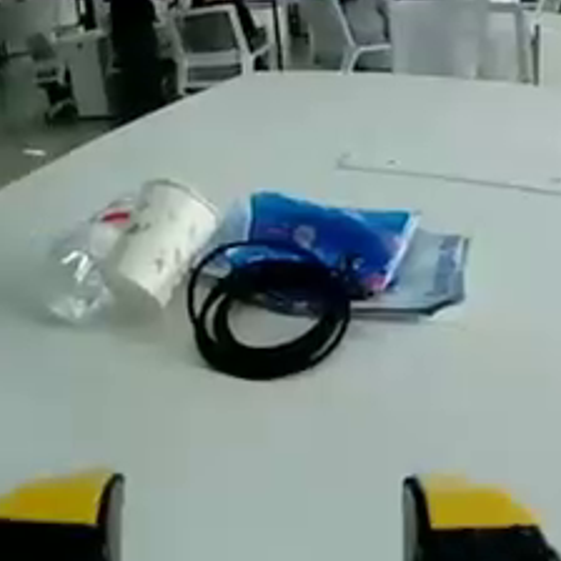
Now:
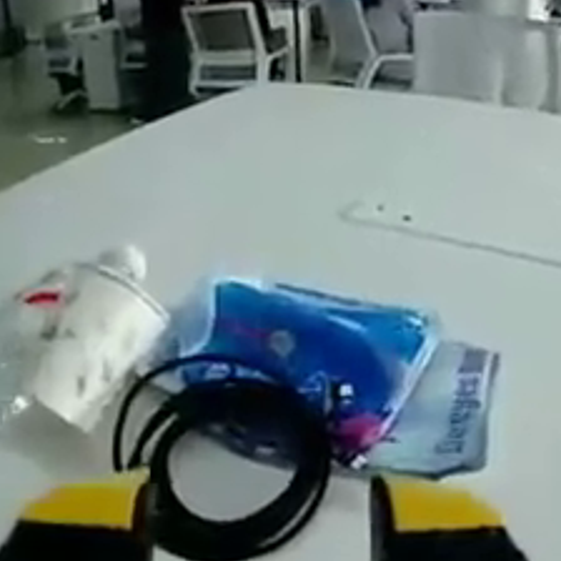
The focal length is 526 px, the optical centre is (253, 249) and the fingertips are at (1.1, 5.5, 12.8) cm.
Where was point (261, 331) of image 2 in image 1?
[288, 228]
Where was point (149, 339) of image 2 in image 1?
[205, 235]
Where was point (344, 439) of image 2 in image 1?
[358, 287]
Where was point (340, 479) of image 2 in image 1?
[359, 321]
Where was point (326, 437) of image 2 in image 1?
[344, 289]
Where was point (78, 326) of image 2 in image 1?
[154, 220]
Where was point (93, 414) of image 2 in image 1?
[169, 287]
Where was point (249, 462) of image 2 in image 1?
[286, 316]
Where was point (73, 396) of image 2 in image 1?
[154, 273]
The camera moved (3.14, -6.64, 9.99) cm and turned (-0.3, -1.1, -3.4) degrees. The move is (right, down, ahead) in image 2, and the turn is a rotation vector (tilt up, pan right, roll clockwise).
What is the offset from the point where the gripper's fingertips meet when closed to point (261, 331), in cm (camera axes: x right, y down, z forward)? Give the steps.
Match in image 1: (288, 228)
Lens distortion: small
With the camera's turn undone = (288, 228) rotated by (0.3, 1.1, 3.4) degrees = (299, 228)
Parallax in y = 228 - 331 = -103 px
Pixels from centre = 228 - 249 = -21 px
Depth = (focal length × move down - pixels from centre × move ahead) / parallax = (526 × (-6.64) - (-21) × 9.99) / (-103) = (-3492.64 - (-209.79)) / (-103) = -3282.85 / (-103) = 31.9 cm
Right of the camera = (x - centre x) × depth / focal length = (261 - 253) × 31.9 / 526 = 0.5 cm
Down from the camera = (y - centre y) × depth / focal length = (331 - 249) × 31.9 / 526 = 5.0 cm
Offset = (right, down, depth) - fingertips = (0.5, 5.0, 31.9) - (1.1, 5.5, 12.8) = (-0.6, -0.5, 19.1) cm
Between the fingers? no
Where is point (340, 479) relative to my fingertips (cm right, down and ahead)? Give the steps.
Match in image 1: (359, 321)
Lens distortion: too large to triangulate
Depth by eye ≈ 25.1 cm
Right of the camera ≈ 4.5 cm
Down from the camera ≈ 11.9 cm
Offset = (right, down, depth) - fingertips = (4.5, 11.9, 25.1) - (1.1, 5.5, 12.8) = (3.4, 6.4, 12.3) cm
Between the fingers? no
